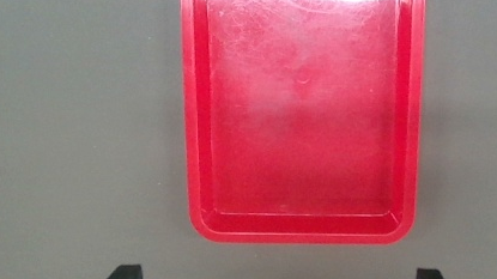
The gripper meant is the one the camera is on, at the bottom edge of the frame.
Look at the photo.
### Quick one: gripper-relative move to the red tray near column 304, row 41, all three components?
Approximately 0.3 centimetres to the right, 9.5 centimetres up and 38.5 centimetres forward.

